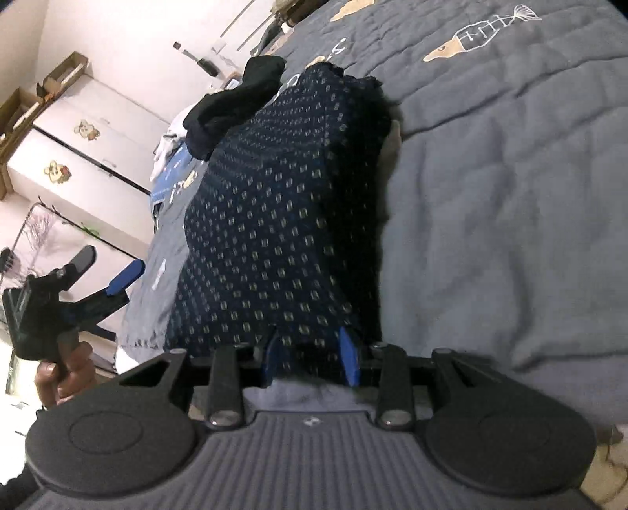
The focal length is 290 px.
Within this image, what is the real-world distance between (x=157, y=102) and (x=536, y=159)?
2.771m

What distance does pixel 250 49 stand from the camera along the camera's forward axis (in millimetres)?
1502

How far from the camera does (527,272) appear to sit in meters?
0.101

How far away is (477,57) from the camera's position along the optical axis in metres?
0.163

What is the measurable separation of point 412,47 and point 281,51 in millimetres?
904

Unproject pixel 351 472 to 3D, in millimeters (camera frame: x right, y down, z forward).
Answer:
(7, 37, 43)

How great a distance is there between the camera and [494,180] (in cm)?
12.7

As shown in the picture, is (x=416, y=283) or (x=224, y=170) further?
(x=224, y=170)

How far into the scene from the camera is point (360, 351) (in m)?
0.095

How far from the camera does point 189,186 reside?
793 millimetres

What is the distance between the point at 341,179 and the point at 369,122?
6.5 cm

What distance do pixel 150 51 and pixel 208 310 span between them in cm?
242.7

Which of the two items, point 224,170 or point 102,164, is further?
point 102,164

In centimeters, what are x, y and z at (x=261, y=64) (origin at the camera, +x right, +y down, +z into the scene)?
(-15.8, -63.9, 76.7)

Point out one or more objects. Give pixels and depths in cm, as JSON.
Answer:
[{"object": "grey quilted bed", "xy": [510, 196], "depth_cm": 11.7}, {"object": "navy dotted woven garment", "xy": [283, 220], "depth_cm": 17.2}]

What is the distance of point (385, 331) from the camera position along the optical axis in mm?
145

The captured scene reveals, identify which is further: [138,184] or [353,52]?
[138,184]

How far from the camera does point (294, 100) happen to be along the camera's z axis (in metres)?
0.241
